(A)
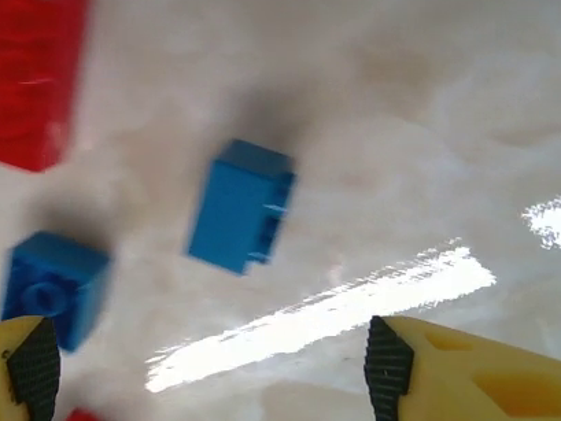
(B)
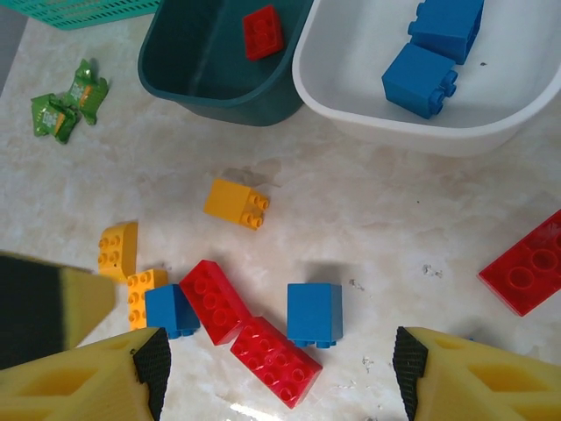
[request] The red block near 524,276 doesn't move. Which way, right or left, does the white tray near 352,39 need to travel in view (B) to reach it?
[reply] Right
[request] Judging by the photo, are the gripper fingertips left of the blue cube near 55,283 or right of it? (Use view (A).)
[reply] Right
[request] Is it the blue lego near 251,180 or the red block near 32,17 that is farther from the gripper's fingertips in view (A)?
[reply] The red block
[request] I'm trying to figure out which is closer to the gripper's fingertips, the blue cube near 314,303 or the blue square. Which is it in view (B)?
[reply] The blue cube
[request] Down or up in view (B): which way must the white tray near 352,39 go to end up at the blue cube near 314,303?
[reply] Down
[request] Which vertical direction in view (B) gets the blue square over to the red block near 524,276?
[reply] Down
